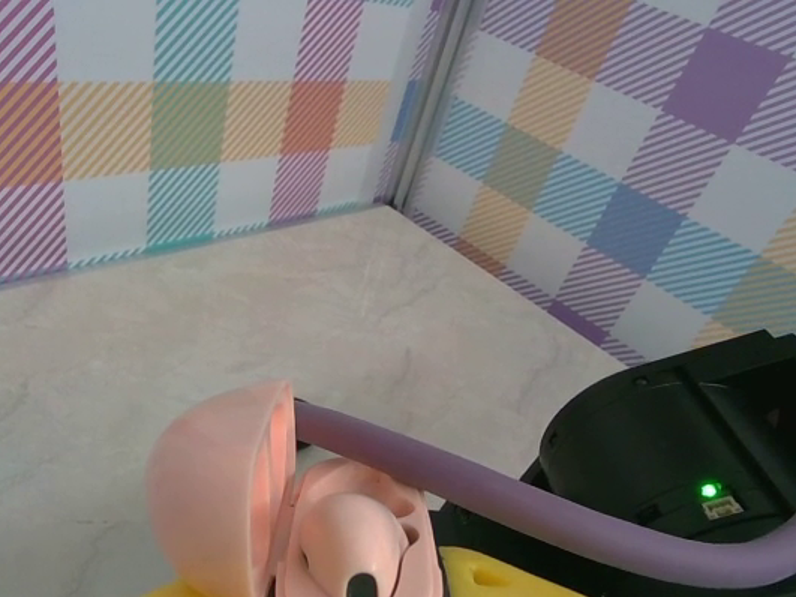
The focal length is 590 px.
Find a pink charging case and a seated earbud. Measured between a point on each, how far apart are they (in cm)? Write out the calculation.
Pink charging case: at (233, 513), depth ≈ 6.2 cm
Seated earbud: at (356, 543), depth ≈ 6.6 cm
Gap across the image ≈ 1.4 cm
Depth gap = 6.6 - 6.2 = 0.4 cm
Distance = √(gap across the image² + depth gap²) = √(1.4² + 0.4²) = 1.5 cm
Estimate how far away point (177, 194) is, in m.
0.64
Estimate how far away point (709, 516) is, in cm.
12.4
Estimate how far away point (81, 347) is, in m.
0.49
